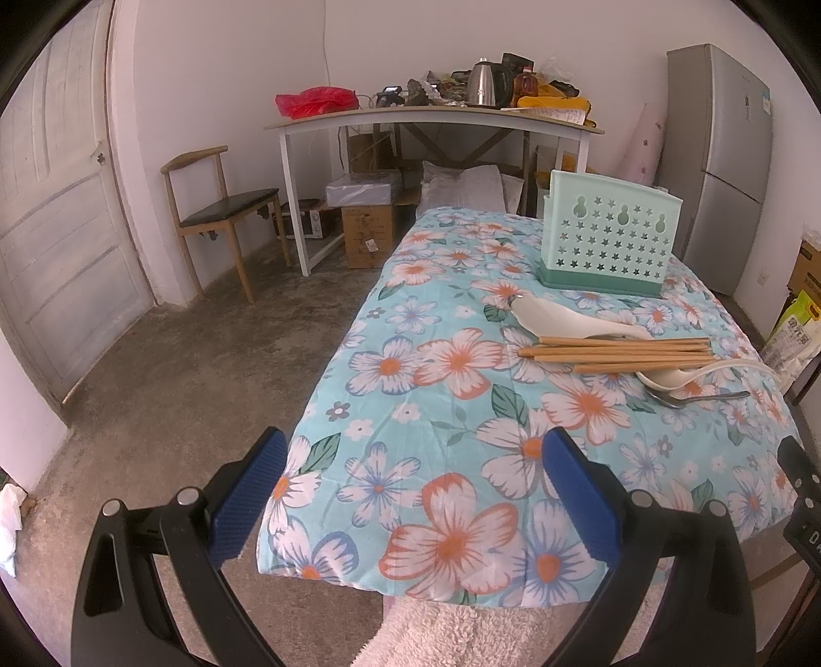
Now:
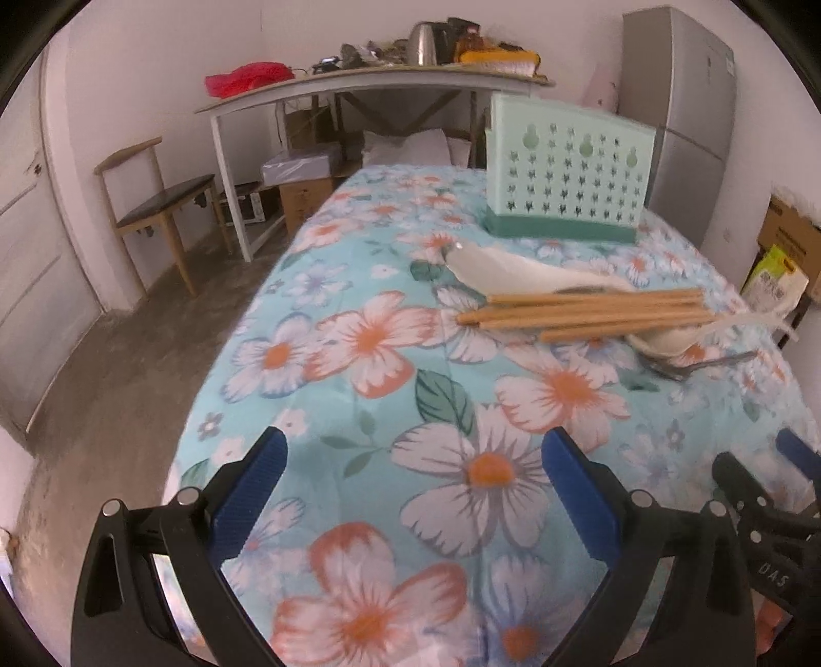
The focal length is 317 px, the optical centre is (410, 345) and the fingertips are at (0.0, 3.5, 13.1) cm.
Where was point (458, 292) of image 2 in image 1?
[518, 332]
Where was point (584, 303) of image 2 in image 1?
[609, 347]
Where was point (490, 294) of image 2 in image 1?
[541, 336]
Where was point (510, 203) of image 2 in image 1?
[560, 260]
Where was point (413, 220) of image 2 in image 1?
[483, 268]
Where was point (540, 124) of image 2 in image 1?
[587, 197]
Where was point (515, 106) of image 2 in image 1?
[569, 181]
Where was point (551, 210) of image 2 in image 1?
[591, 267]
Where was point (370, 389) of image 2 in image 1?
[462, 394]
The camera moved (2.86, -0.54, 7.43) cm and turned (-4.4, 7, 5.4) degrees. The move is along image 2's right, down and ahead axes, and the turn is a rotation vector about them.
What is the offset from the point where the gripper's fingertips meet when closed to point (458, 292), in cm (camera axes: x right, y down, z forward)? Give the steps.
Same point in image 1: (518, 332)
Lens distortion: too large to triangulate
Estimated depth ≈ 19.7 cm
Right of the camera = (x − centre x) × depth ÷ focal length = (458 − 410) × 19.7 ÷ 317 = 3.0 cm
Down from the camera = (y − centre y) × depth ÷ focal length = (292 − 345) × 19.7 ÷ 317 = -3.3 cm
From the fingertips = (right, down, depth) − fingertips = (3.0, -3.3, 19.7) − (0.0, 3.5, 13.1) = (3.0, -6.8, 6.6) cm
Between the fingers? no
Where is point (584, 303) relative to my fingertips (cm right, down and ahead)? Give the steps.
Same point in image 1: (609, 347)
Lens distortion: too large to triangulate
Estimated depth ≈ 17.7 cm
Right of the camera ≈ 11.0 cm
Down from the camera ≈ -2.6 cm
From the fingertips = (right, down, depth) − fingertips = (11.0, -2.6, 17.7) − (0.0, 3.5, 13.1) = (11.0, -6.1, 4.6) cm
Between the fingers? no
